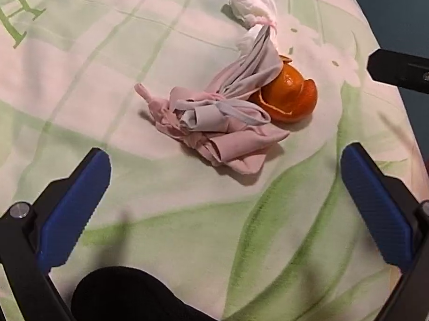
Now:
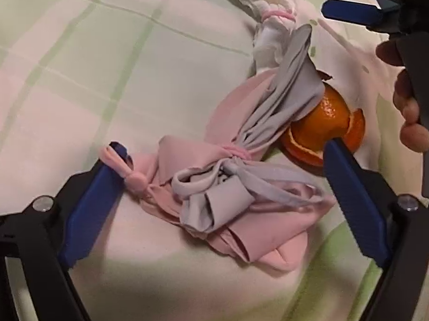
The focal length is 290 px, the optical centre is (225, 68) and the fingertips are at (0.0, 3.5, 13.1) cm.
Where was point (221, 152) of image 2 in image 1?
[209, 96]
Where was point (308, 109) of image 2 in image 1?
[271, 77]
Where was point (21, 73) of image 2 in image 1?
[84, 54]
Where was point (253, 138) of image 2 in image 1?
[230, 91]
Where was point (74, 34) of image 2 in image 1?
[117, 34]
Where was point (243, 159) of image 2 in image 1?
[222, 102]
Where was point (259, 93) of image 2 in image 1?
[236, 66]
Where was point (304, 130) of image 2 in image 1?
[271, 94]
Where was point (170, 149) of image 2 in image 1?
[177, 93]
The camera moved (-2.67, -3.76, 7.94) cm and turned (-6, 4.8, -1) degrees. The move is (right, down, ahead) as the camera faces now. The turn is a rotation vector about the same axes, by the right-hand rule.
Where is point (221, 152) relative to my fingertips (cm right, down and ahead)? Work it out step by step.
In image 1: (209, 96)
Lens distortion: small
Without the rotation = (209, 96) rotated by (6, -4.8, 1) degrees = (184, 65)
Shift in y = 65 - 152 = -87 px
Pixels from centre = 65 - 68 = -3 px
Depth = (focal length * move down - pixels from centre * move ahead) / shift = (290 * (-3.76) - (-3) * 7.94) / (-87) = (-1090.4 - (-23.82)) / (-87) = -1066.58 / (-87) = 12.3 cm
Right of the camera ~ -0.1 cm
Down from the camera ~ 3.7 cm
Offset = (right, down, depth) - fingertips = (-0.1, 3.7, 12.3) - (0.0, 3.5, 13.1) = (-0.1, 0.2, -0.8) cm
Would the fingertips close on that exact spot? yes
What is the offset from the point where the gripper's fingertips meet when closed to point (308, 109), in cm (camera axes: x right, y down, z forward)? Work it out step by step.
In image 1: (271, 77)
Lens distortion: small
Without the rotation = (271, 77) rotated by (6, -4.8, 1) degrees = (247, 47)
Shift in y = 47 - 109 = -62 px
Pixels from centre = 47 - 68 = -21 px
Depth = (focal length * move down - pixels from centre * move ahead) / shift = (290 * (-3.76) - (-21) * 7.94) / (-62) = (-1090.4 - (-166.74)) / (-62) = -923.66 / (-62) = 14.9 cm
Right of the camera ~ 4.4 cm
Down from the camera ~ 2.2 cm
Offset = (right, down, depth) - fingertips = (4.4, 2.2, 14.9) - (0.0, 3.5, 13.1) = (4.4, -1.3, 1.8) cm
Would the fingertips close on that exact spot? no
